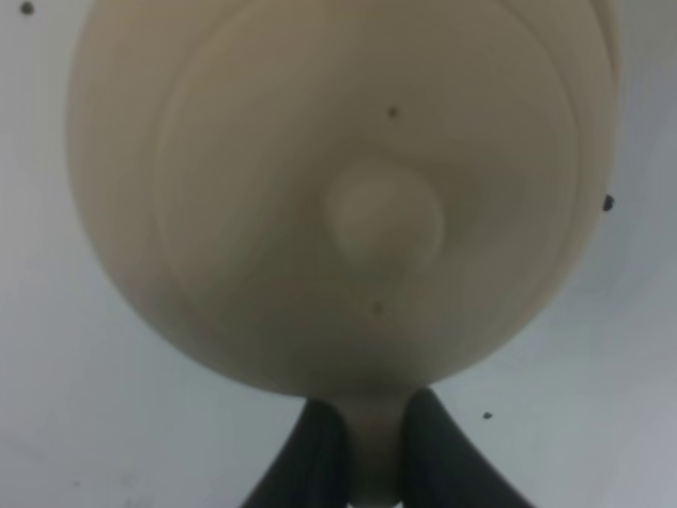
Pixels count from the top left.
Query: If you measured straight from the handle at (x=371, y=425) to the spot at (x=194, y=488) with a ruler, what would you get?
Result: 9.8 cm
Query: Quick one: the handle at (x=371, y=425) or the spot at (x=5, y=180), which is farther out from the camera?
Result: The spot at (x=5, y=180)
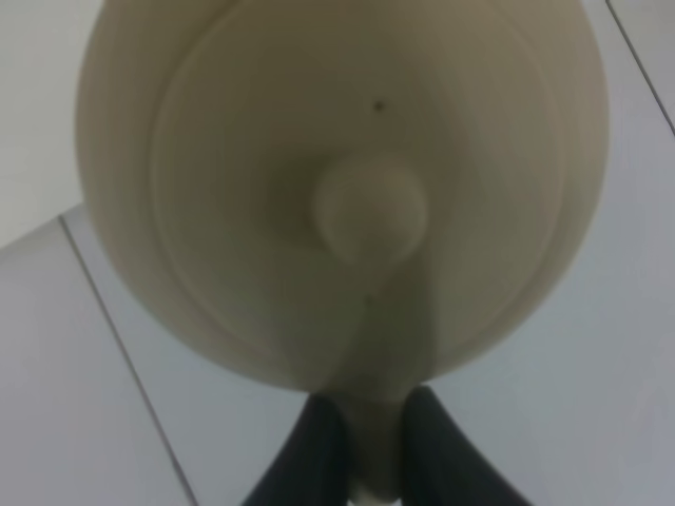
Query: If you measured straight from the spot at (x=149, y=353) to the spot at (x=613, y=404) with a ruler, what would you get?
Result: 31.6 cm
